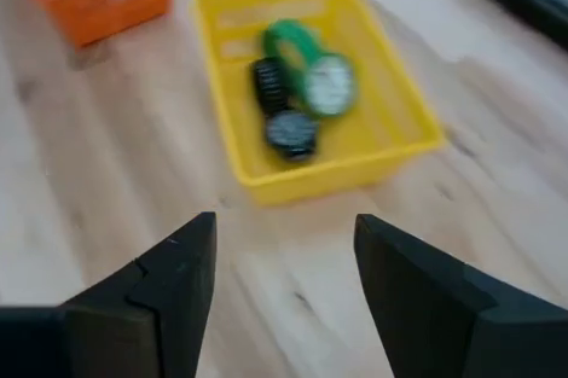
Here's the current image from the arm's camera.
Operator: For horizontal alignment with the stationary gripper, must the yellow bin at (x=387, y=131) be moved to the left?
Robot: Yep.
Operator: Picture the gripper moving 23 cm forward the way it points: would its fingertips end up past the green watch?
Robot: Yep.
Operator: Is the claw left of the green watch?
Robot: Yep.
